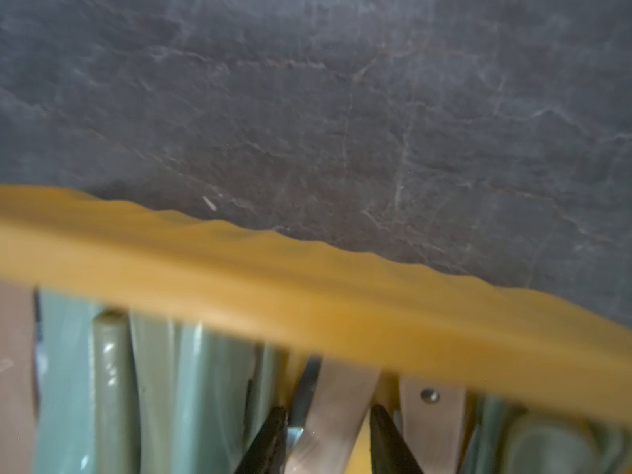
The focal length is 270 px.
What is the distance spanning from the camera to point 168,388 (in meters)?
0.082

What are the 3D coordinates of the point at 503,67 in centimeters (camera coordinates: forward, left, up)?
(7.3, -5.4, 4.5)

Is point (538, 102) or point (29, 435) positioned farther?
point (29, 435)

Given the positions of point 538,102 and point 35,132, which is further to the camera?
point 35,132

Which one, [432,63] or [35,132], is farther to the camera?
[35,132]

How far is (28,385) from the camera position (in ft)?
0.306

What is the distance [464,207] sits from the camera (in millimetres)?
82

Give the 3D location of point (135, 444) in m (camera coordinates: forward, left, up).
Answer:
(0.090, 0.059, -0.063)

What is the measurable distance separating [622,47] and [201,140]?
12.4 cm

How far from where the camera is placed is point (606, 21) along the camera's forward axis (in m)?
0.067

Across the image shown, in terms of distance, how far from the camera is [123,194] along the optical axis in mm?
97

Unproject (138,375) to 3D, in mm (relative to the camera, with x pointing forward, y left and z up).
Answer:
(84, 53, -39)

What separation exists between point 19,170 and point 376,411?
14.7 cm

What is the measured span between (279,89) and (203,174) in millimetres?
36

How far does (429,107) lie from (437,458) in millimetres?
101

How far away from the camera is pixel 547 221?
79mm

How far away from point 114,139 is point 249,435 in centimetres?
10.3

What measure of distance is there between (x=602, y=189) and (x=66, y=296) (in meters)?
0.163

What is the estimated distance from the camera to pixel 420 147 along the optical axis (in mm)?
80

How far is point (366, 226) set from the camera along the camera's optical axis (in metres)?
0.087

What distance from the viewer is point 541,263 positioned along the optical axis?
82 millimetres
